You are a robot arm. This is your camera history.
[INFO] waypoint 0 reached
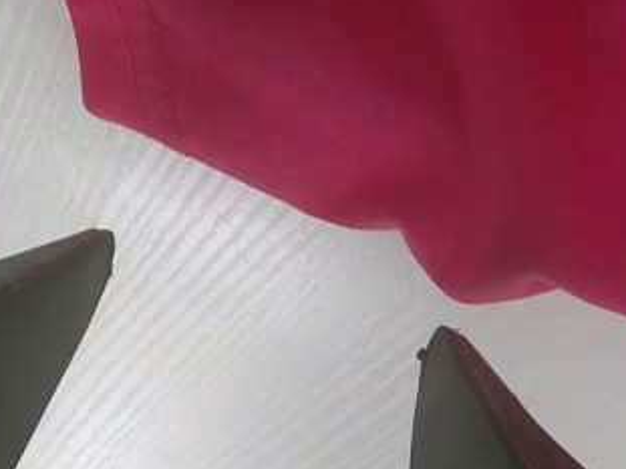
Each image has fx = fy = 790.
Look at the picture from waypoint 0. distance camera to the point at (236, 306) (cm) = 24
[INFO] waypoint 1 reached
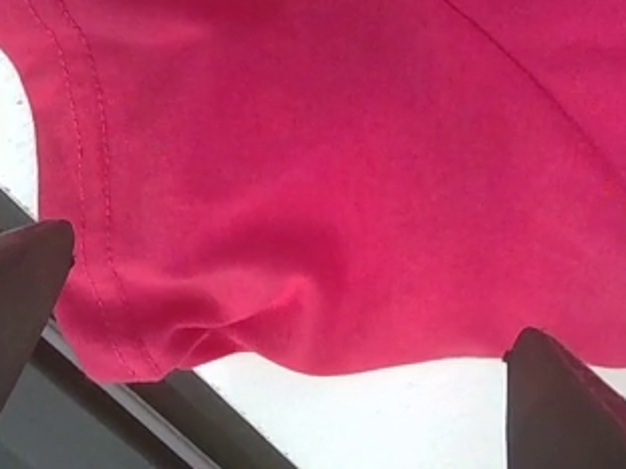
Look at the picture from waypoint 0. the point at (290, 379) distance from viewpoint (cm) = 26
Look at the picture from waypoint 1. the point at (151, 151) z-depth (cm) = 20
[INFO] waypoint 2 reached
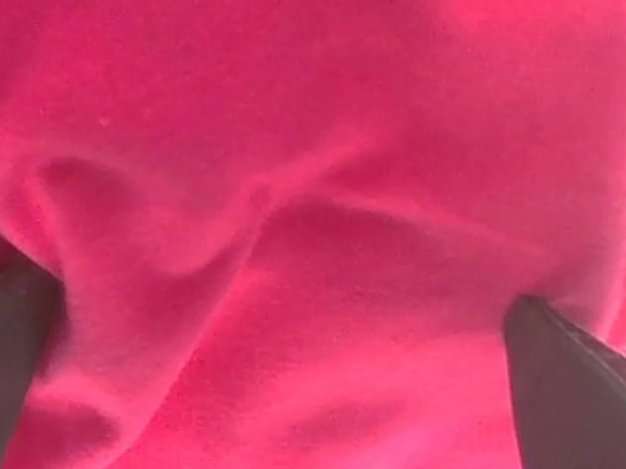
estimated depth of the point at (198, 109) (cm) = 12
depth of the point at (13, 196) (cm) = 12
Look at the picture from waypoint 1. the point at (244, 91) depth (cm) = 19
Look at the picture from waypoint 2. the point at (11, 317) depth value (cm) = 12
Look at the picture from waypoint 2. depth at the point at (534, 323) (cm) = 13
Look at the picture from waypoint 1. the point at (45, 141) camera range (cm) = 20
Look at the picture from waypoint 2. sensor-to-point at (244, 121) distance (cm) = 12
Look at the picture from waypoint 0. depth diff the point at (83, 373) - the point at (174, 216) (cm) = 4
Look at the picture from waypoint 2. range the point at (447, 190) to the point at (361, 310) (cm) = 3
